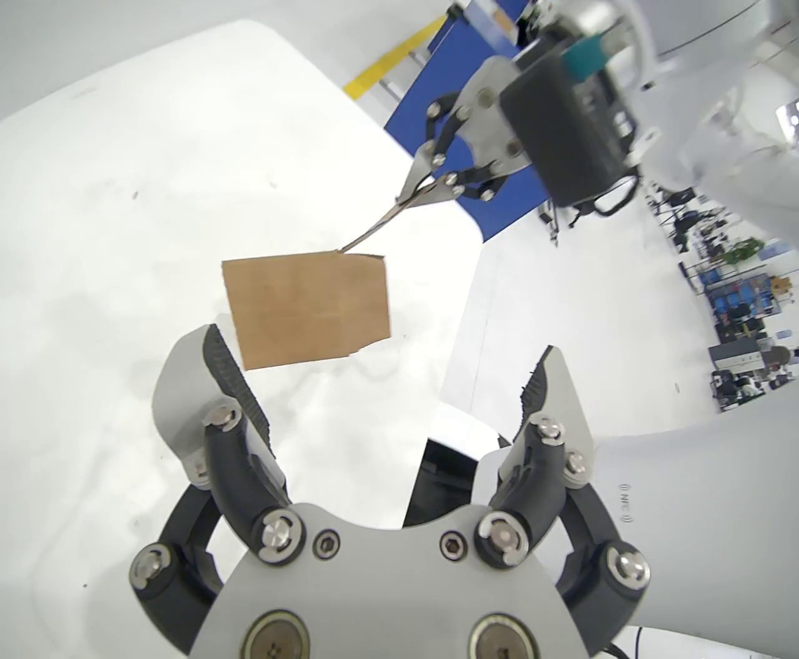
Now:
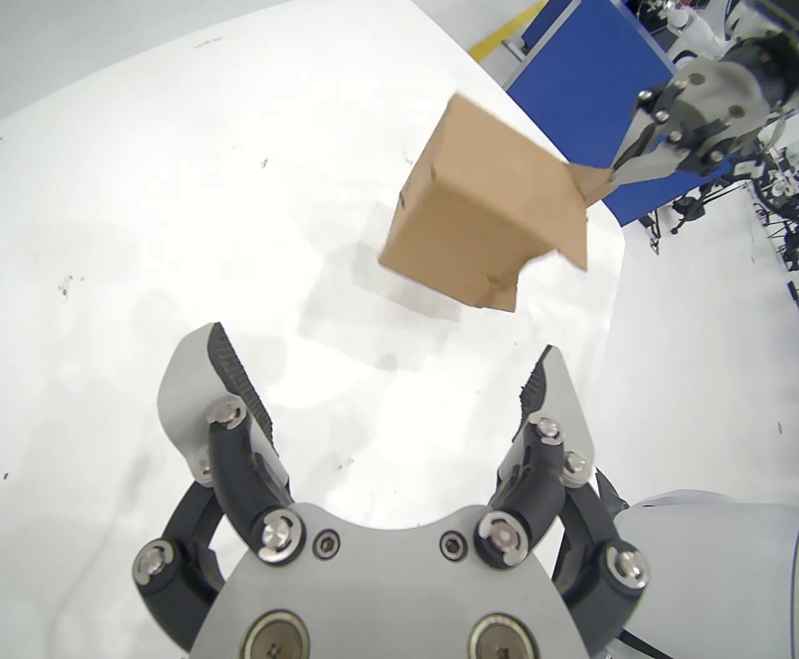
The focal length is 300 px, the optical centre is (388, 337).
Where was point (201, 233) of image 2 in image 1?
[81, 257]
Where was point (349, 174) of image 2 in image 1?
[216, 199]
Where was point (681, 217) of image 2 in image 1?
[577, 212]
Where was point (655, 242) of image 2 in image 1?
[554, 236]
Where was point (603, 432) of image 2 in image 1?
[514, 405]
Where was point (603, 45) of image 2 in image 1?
[472, 68]
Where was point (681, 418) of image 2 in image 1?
[583, 387]
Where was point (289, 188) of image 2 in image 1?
[160, 215]
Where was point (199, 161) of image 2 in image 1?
[77, 198]
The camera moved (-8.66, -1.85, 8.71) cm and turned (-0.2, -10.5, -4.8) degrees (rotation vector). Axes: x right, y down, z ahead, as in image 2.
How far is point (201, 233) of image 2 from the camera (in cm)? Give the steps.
Match in image 1: (81, 257)
Lens distortion: too large to triangulate
Depth ≈ 22.0 cm
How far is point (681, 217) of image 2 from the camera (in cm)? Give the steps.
Match in image 1: (577, 212)
Lens distortion: too large to triangulate
Depth ≈ 254.4 cm
